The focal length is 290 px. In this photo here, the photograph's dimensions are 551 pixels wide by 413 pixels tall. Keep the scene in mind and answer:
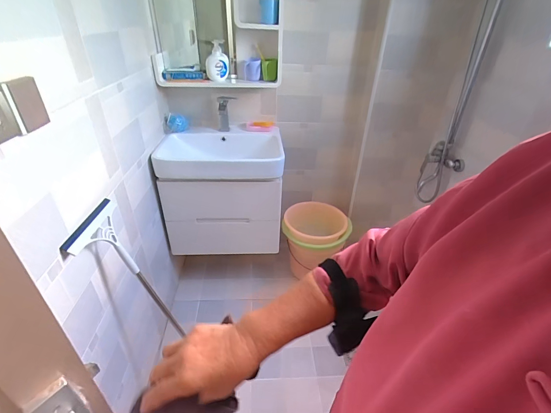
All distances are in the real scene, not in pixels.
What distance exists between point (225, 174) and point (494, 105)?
4.106 feet

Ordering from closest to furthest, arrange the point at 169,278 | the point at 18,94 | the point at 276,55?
the point at 18,94
the point at 276,55
the point at 169,278

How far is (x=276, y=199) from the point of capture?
5.080 ft

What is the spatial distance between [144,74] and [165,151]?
0.44 metres

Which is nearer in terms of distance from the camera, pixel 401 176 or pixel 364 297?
pixel 364 297

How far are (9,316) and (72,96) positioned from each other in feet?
2.63

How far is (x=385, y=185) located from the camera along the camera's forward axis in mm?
1867

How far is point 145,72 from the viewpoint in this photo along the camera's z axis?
4.377 ft

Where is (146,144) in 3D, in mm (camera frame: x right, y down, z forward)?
(-611, -294, 1391)

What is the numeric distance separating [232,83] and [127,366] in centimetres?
138.8

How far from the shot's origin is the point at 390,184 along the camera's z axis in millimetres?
1878

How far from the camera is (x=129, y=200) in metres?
1.16

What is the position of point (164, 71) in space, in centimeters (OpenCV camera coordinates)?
(-57.9, -70.3, 152.6)

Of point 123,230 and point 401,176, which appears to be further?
point 401,176

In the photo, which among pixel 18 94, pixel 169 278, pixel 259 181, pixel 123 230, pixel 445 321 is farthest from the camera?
pixel 169 278

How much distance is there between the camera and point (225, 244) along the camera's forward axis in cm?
169.1

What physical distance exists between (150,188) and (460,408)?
56.90 inches

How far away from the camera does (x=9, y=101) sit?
22.92 inches

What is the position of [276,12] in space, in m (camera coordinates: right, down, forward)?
(0.004, -0.908, 1.374)

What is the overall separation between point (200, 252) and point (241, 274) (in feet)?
1.02

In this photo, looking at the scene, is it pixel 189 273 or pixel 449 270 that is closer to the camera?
pixel 449 270

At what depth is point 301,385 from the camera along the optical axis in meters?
1.48

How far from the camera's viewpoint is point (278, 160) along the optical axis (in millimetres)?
1400
